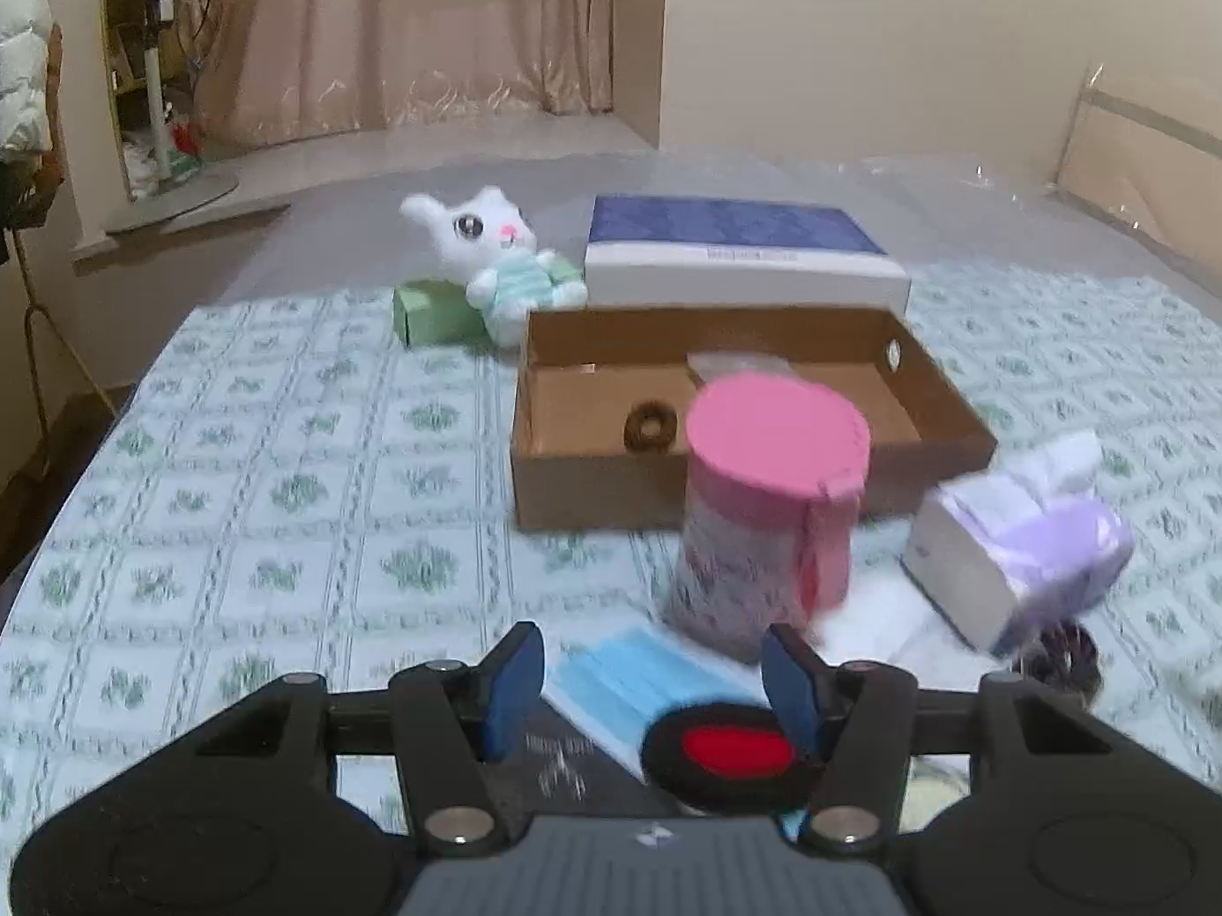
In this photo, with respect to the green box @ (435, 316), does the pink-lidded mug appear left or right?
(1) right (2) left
1
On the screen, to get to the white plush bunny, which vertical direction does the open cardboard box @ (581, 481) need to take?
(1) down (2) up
2
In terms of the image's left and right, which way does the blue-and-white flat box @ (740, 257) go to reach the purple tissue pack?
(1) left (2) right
2
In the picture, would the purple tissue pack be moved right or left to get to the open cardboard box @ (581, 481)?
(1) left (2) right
1
